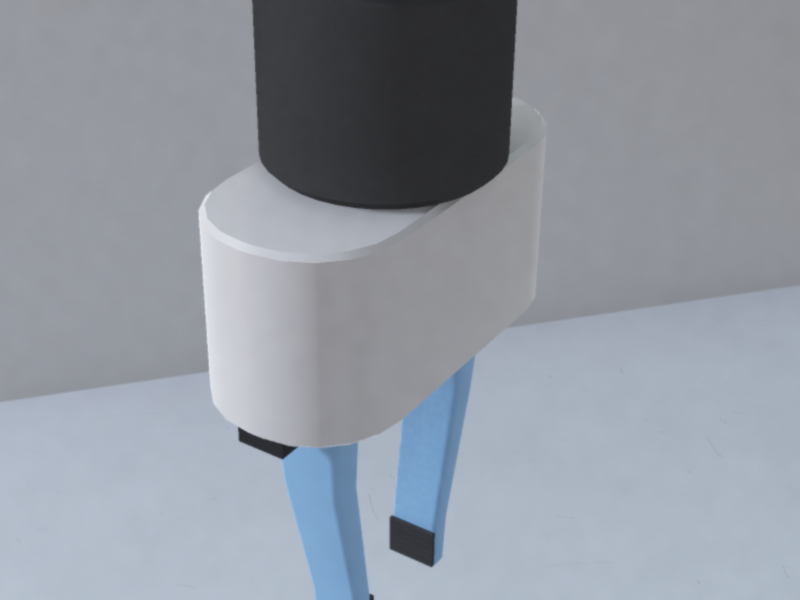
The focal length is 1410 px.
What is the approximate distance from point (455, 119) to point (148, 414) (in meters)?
0.604

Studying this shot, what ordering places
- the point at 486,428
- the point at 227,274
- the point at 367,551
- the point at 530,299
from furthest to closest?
1. the point at 486,428
2. the point at 367,551
3. the point at 530,299
4. the point at 227,274

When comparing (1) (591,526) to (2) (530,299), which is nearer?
(2) (530,299)

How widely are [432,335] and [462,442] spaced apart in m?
0.513

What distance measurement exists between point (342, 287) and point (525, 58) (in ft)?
1.977

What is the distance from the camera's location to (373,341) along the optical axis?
1.215 feet

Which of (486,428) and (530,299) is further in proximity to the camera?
(486,428)

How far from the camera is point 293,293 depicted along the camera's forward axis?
0.358 metres

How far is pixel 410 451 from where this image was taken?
0.482 metres

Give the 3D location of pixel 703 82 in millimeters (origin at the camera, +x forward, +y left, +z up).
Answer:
(978, -210, 151)

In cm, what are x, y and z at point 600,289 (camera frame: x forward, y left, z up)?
(103.5, -14.7, 0.8)

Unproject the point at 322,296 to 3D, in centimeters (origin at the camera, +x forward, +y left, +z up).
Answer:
(35.8, 2.0, 0.1)

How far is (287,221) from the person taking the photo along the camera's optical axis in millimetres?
368

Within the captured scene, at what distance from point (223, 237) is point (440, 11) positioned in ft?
0.260

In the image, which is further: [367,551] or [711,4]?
[711,4]

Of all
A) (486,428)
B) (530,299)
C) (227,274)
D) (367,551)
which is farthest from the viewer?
(486,428)

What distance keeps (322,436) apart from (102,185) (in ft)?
1.799

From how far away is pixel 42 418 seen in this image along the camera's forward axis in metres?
0.924

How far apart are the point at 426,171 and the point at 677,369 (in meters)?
0.641

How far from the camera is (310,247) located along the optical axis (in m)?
0.356

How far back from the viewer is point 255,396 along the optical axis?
14.90 inches

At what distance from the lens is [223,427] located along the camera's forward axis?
0.914 m

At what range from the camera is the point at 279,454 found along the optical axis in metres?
0.388
